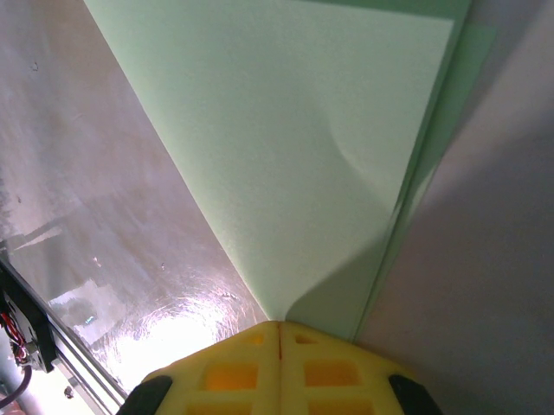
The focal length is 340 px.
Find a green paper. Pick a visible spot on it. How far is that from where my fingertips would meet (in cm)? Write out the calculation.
Where the fingertips would meet: at (279, 339), depth ≈ 9.3 cm
Green paper: at (476, 41), depth ≈ 4.6 cm
Ahead = object depth - fingertip depth = 4.6 - 9.3 = -4.7 cm
Right of the fingertips ≈ 2.7 cm
Down from the fingertips ≈ -5.9 cm
Total distance = √(ahead² + right² + down²) = √((-4.7)² + 2.7² + (-5.9)²) = 8.0 cm
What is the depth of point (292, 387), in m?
0.060
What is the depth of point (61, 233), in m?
0.177
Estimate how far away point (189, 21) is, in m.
0.076
